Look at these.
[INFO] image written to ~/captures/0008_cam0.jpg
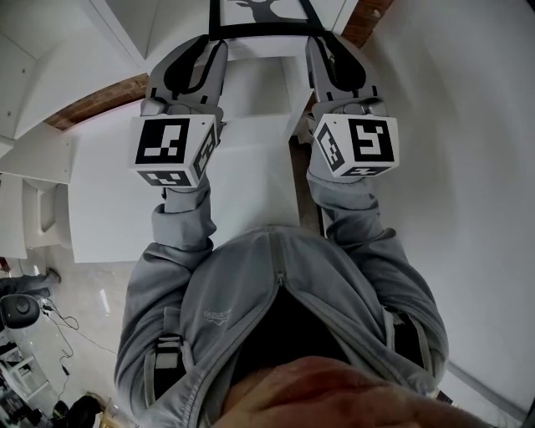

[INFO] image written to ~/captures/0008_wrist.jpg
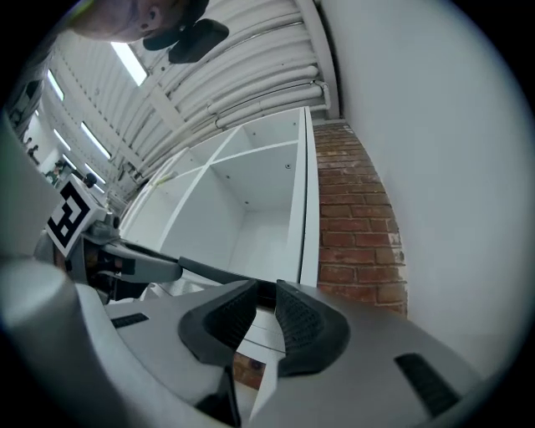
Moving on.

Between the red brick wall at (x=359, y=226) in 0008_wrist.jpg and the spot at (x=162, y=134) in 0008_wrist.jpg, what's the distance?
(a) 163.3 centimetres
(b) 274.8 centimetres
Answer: b
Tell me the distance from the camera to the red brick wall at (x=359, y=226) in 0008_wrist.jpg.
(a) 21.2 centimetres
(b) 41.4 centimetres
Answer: b
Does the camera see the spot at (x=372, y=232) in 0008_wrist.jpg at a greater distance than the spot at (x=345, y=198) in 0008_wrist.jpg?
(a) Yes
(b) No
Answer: b
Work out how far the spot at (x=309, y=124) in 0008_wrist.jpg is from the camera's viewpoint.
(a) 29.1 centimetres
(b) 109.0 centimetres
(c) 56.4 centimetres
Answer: a
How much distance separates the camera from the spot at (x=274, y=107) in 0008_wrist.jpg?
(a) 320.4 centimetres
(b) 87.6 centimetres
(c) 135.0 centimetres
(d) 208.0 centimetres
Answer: b
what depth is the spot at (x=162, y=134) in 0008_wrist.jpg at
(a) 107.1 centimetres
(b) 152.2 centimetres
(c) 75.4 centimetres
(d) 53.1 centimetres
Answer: b
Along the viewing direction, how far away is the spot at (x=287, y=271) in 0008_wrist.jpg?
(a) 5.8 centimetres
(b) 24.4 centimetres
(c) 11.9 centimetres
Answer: c
